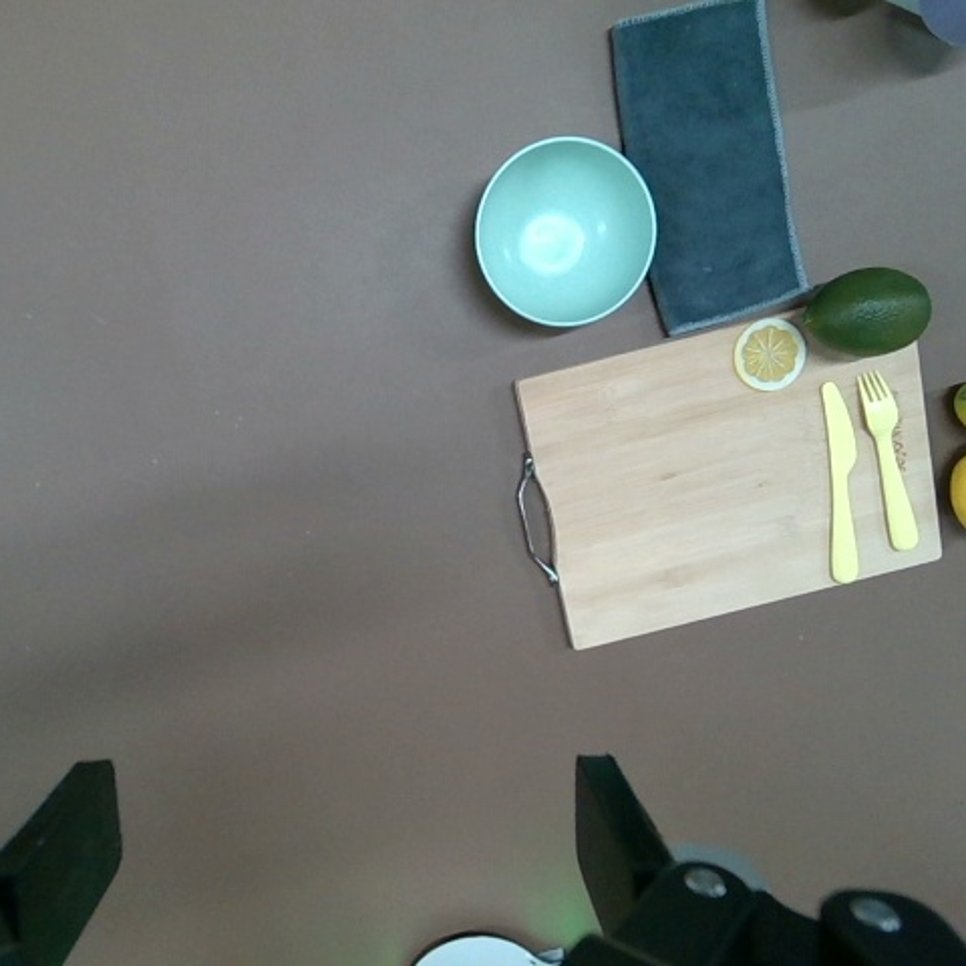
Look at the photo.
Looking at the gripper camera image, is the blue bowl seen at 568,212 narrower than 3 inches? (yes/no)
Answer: no
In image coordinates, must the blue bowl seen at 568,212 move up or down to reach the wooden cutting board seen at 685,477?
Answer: down
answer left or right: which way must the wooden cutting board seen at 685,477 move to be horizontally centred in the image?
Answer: left
